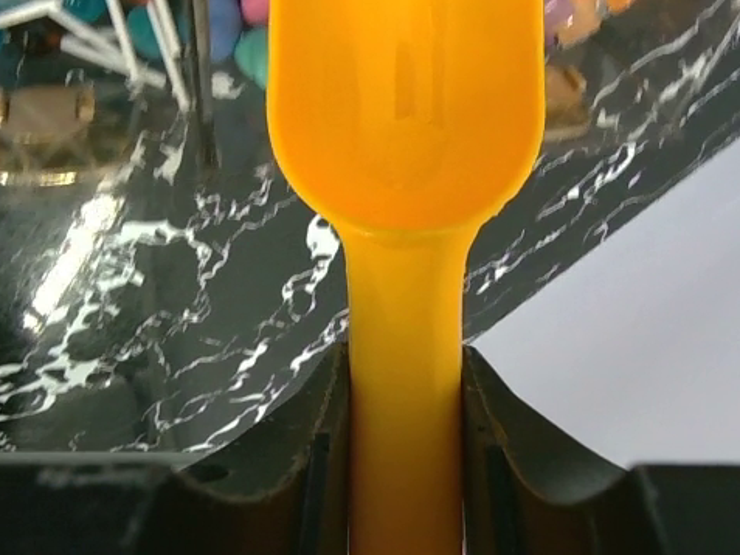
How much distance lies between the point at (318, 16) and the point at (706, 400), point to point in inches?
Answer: approx. 14.3 inches
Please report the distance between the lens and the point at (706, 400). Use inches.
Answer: approx. 14.2 inches
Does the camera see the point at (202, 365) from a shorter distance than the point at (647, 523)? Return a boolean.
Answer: false
